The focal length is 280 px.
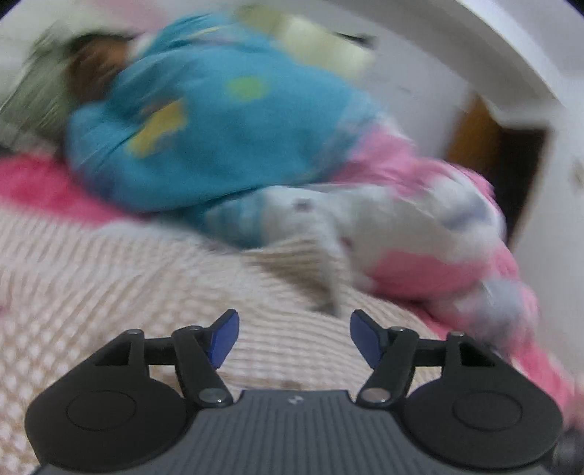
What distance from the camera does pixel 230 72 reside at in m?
0.34

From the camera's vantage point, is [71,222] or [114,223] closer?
[71,222]

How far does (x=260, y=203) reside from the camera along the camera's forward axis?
14.21 inches

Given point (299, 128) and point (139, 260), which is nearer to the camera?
point (139, 260)

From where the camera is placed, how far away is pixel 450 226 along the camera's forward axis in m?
0.36

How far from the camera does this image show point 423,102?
2137 millimetres

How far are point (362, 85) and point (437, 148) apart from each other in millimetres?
934

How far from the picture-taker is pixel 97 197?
1.071ft

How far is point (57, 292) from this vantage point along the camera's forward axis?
5.29 inches

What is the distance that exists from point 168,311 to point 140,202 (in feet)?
0.70

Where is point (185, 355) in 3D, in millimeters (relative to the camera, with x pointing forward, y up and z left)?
(76, -37, 34)

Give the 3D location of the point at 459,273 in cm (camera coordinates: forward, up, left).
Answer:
(40.3, -5.9, -28.6)

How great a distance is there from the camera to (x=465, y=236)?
373mm

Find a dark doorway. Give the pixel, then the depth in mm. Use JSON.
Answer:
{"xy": [513, 165], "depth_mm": 1926}

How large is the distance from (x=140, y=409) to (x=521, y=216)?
2.55 meters

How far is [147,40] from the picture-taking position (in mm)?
447

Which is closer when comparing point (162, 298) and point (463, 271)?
point (162, 298)

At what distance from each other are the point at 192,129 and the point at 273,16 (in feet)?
7.01
